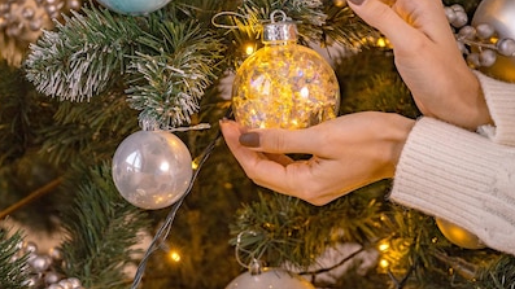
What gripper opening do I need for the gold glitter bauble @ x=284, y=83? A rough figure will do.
75 millimeters.
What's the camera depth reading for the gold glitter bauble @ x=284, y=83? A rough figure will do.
894 millimeters.
